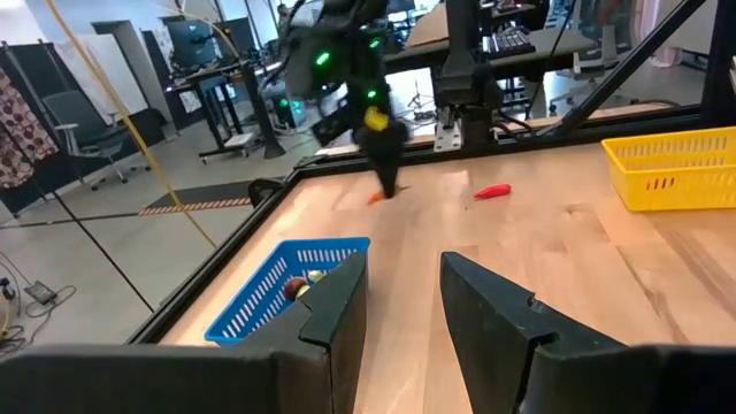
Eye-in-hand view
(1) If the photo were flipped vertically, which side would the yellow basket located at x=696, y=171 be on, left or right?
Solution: Right
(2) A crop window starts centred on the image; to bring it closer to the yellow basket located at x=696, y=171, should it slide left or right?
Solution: Right
